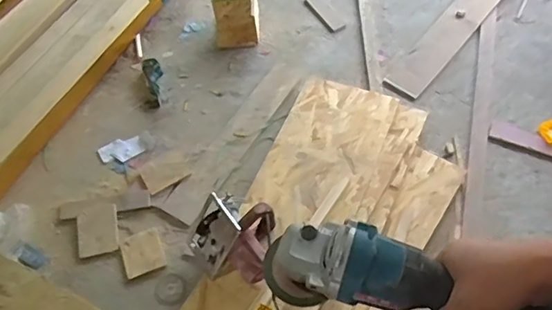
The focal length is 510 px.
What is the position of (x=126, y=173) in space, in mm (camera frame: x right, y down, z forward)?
(-465, 57, 1599)

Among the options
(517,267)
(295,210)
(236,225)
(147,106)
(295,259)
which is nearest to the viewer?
(517,267)

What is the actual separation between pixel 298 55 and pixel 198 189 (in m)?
0.588

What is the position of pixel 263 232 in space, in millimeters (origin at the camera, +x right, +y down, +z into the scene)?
(-32, 201, 1334)

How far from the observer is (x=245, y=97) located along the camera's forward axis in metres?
1.777

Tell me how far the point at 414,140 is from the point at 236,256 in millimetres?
659

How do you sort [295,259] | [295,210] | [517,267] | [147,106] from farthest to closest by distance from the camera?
1. [147,106]
2. [295,210]
3. [295,259]
4. [517,267]

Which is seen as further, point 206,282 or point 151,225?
point 151,225

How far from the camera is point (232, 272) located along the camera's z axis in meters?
1.350

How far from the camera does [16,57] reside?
5.698 ft

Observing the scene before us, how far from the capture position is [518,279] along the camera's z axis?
40.4 cm

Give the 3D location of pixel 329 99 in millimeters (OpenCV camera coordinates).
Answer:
(174, -178, 1659)

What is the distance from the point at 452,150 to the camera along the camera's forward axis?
1.580 meters

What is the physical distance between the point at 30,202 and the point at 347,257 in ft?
4.418

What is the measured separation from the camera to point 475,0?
1.890 metres

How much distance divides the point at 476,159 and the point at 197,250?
872 mm

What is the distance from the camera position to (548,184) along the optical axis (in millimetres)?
1502

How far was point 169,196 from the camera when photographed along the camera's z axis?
153.9 centimetres

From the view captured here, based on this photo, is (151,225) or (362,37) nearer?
(151,225)

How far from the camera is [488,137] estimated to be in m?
1.590

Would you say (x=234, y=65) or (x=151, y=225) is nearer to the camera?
(x=151, y=225)

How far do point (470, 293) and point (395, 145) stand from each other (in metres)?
1.156

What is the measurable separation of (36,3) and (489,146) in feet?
5.548
